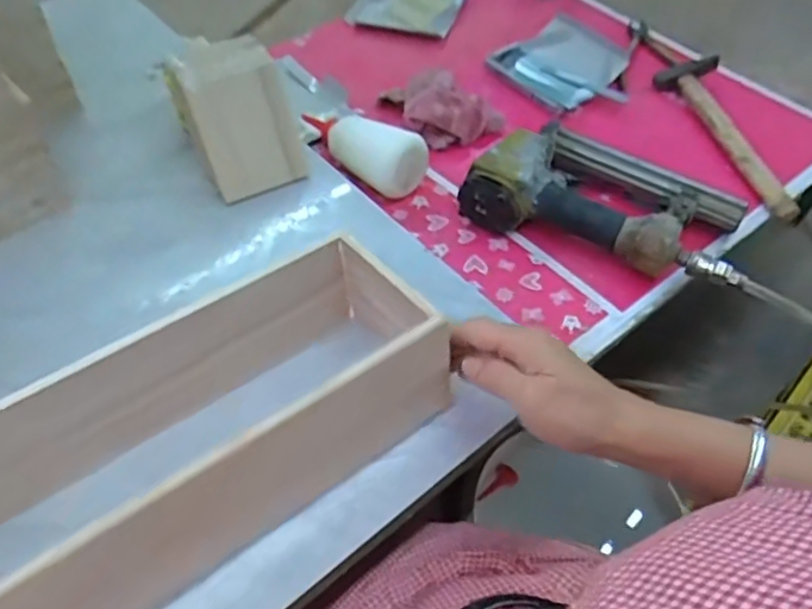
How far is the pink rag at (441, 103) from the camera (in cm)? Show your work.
Edges: (378, 97), (504, 125)
True size ≈ 14.0 cm
Apparent size = √((504 - 378)² + (125 - 97)²) = 129 px
Focal length ≈ 660 px
Depth = focal length × true size / apparent size = 660 × 14.0 / 129 = 71.6 cm
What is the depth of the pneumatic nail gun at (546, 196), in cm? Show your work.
Edges: (458, 194), (732, 269)
True size ≈ 27.0 cm
Apparent size = √((732 - 458)² + (269 - 194)²) = 284 px
Depth = focal length × true size / apparent size = 660 × 27.0 / 284 = 62.7 cm
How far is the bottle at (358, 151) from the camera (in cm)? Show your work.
Edges: (302, 116), (428, 156)
True size ≈ 13.2 cm
Apparent size = √((428 - 302)² + (156 - 116)²) = 132 px
Depth = focal length × true size / apparent size = 660 × 13.2 / 132 = 66.0 cm
